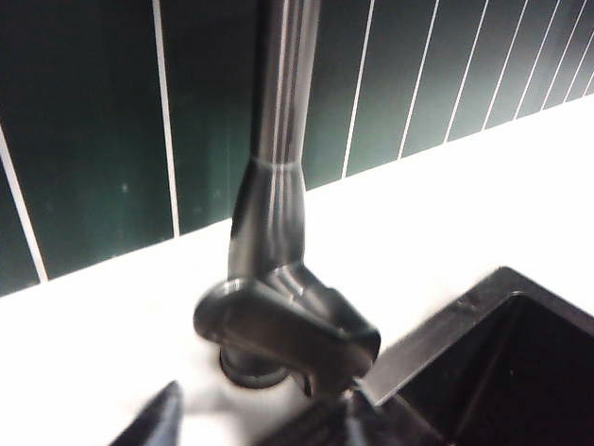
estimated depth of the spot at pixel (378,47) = 0.32 meters
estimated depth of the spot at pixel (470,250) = 0.40 meters
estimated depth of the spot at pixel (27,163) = 0.21 meters
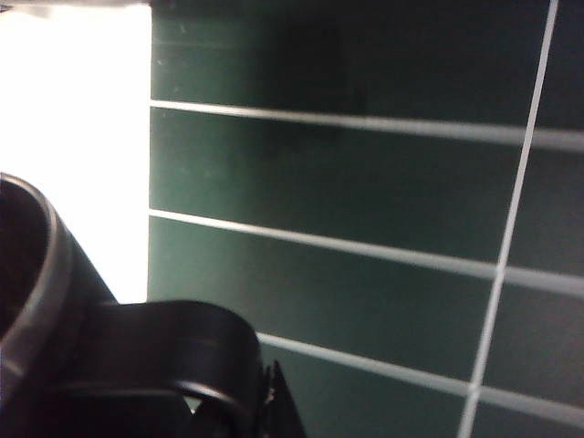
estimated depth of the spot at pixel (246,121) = 0.27 meters
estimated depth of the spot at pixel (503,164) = 0.23 meters
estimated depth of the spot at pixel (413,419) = 0.27 meters
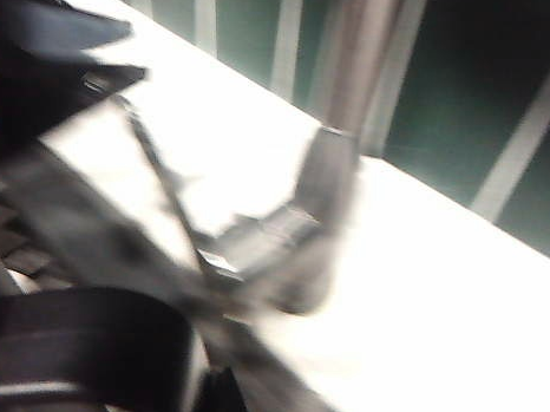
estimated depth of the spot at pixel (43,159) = 0.39 meters
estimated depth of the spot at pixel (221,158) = 0.41 meters
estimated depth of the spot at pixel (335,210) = 0.27 meters
